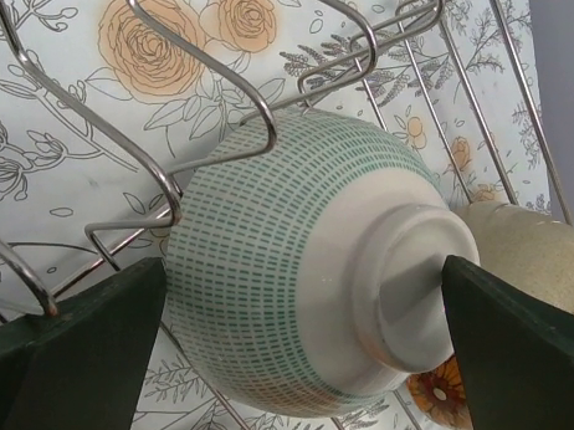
Out of point [260, 390] and point [46, 236], closest to the camera is point [260, 390].
Point [224, 117] is at a depth of 194mm.
From the lens, point [37, 374] is about 81mm away.
Point [260, 390] and point [224, 117] sit about 105mm from each other.
The camera is separated from point [145, 196] by 180mm.
